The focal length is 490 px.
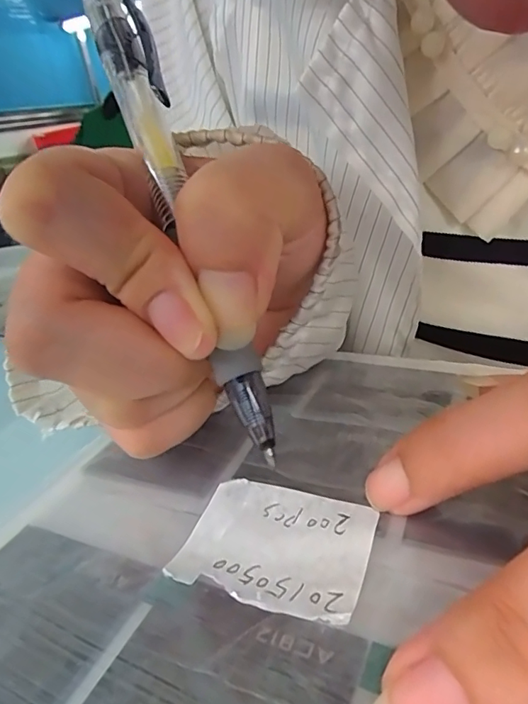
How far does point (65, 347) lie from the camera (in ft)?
0.334

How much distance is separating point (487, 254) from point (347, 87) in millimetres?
83

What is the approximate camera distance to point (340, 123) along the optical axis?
0.520ft

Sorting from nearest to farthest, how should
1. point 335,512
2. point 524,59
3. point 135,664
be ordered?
1. point 135,664
2. point 335,512
3. point 524,59

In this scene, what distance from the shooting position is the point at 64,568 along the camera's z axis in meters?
0.114

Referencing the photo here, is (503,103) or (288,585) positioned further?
(503,103)

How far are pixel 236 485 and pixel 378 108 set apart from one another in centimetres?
12.3

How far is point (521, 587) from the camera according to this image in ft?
0.225

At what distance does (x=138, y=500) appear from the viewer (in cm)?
13.2

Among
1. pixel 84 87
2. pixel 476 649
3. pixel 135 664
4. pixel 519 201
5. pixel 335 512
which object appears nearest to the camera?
pixel 476 649

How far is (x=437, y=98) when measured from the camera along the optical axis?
0.165m

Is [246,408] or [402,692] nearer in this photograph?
[402,692]

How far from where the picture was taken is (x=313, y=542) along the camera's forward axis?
110mm

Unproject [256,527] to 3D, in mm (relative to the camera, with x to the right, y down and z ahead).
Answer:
(-1, 40, 116)

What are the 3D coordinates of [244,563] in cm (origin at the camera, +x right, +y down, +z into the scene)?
(-0.4, 4.5, 10.8)

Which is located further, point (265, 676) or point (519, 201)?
point (519, 201)

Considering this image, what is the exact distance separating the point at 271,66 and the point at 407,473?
0.170m

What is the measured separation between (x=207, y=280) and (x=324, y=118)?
0.292 ft

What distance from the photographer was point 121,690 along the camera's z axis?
8.9 centimetres

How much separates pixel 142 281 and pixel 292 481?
0.062 metres

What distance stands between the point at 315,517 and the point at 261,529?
1.3 cm

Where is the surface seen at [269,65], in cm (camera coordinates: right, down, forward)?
(0.2, -11.6, 19.4)

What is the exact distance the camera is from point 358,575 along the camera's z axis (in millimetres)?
101
